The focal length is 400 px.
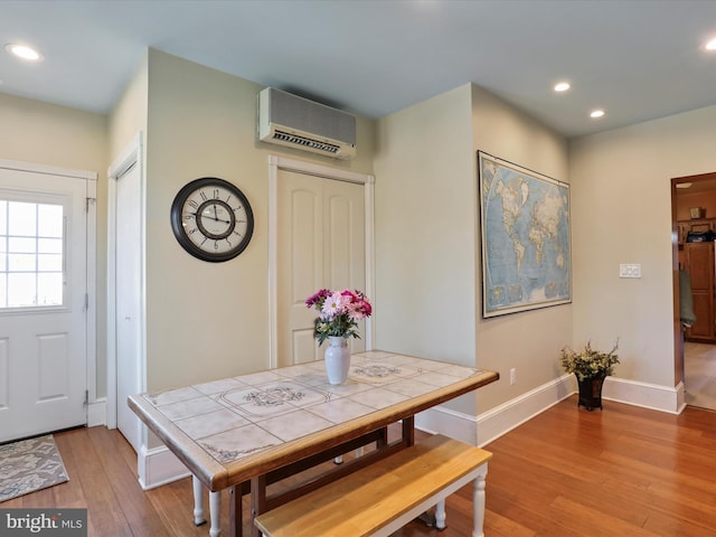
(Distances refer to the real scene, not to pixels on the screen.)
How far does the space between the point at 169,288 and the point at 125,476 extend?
1.15 metres

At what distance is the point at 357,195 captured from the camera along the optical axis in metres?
3.44

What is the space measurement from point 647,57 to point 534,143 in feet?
3.45

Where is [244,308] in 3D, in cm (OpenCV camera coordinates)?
(-76, 27, 268)

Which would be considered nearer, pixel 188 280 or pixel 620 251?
pixel 188 280

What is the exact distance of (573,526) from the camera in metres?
1.92

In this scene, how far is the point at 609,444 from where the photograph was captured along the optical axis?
280 centimetres

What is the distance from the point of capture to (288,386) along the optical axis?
1.81 meters

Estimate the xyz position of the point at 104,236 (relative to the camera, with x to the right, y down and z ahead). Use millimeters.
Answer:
(-2077, -261, 3277)

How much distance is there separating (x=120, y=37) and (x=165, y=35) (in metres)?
0.25

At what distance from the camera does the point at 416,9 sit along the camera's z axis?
2.02 metres

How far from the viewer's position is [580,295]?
157 inches

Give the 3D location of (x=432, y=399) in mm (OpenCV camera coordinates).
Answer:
(307, 542, 1649)

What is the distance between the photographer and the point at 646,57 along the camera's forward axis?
2.49m

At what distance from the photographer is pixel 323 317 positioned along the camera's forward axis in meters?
1.81

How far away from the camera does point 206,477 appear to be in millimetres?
1053

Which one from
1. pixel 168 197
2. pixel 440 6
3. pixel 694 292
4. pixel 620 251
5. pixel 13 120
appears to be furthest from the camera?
pixel 694 292

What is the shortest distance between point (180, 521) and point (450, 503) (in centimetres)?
137

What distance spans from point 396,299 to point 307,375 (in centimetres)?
151

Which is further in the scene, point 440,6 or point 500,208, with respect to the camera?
point 500,208

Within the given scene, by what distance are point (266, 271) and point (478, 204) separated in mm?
1575

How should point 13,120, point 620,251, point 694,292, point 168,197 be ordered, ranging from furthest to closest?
point 694,292 → point 620,251 → point 13,120 → point 168,197

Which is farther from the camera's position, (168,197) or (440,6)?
(168,197)
